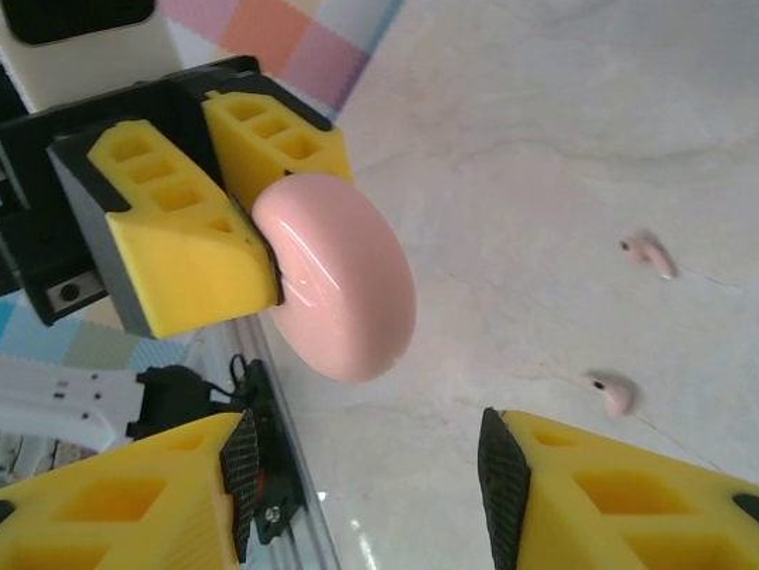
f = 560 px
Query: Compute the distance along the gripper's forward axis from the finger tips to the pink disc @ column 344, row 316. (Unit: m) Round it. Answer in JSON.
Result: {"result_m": 0.02}
